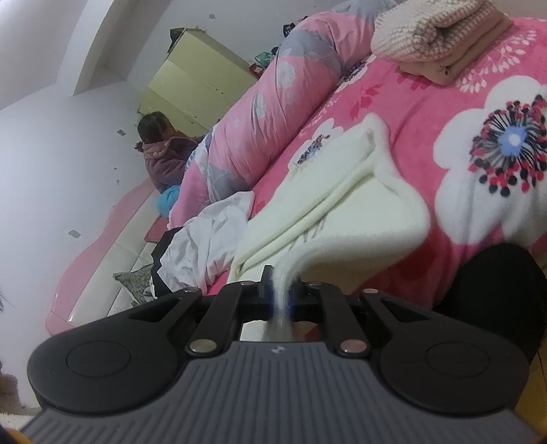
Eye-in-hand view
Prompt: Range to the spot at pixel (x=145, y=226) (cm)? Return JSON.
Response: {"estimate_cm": 164.9}

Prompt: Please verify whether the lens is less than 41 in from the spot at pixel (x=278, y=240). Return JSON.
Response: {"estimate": true}

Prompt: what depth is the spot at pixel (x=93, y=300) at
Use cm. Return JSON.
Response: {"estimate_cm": 113.1}

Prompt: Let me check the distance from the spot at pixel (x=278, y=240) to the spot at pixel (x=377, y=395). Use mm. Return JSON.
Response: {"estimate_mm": 443}

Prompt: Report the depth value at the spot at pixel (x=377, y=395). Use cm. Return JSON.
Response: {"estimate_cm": 4.0}

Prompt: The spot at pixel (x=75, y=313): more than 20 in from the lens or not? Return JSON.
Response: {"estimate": true}

